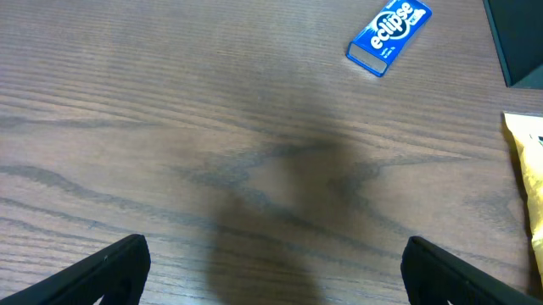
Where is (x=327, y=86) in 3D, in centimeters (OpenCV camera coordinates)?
(4.6, -5.7, 23.7)

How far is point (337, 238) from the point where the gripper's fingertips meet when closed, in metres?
0.110

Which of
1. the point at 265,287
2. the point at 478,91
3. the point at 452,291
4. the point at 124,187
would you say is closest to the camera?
the point at 452,291

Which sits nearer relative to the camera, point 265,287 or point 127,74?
point 265,287

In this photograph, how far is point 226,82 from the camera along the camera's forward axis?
0.785 feet

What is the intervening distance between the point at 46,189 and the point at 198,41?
0.571 ft

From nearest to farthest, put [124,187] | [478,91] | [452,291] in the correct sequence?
1. [452,291]
2. [124,187]
3. [478,91]

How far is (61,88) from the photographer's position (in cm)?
23.7

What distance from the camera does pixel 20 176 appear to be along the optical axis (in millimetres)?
208

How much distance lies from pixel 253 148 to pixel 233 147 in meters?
0.015

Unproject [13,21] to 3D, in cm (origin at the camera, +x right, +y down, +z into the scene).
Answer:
(-25.1, -12.7, 26.4)

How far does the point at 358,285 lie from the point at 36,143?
0.267 metres

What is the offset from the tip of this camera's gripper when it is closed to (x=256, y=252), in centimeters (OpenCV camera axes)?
(-1.1, 3.4, 9.4)

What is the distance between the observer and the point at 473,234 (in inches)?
7.58

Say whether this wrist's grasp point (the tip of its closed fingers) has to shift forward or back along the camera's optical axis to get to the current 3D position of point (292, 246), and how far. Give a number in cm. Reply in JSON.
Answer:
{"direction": "forward", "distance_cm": 9.5}

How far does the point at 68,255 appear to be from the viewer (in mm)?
188

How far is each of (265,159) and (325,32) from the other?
0.458ft

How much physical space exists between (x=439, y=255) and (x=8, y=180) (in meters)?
0.280

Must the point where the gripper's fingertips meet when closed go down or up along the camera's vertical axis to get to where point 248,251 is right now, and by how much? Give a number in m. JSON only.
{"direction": "down", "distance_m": 0.034}

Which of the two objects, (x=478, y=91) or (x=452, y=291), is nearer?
(x=452, y=291)

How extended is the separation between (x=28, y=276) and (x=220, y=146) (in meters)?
0.155

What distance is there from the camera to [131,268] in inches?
3.44

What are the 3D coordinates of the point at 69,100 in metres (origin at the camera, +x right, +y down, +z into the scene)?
(-0.174, -0.045, 0.233)

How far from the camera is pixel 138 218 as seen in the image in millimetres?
197

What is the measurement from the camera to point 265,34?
259 millimetres

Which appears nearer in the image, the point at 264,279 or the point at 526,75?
the point at 264,279

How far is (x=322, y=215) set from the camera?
198 mm
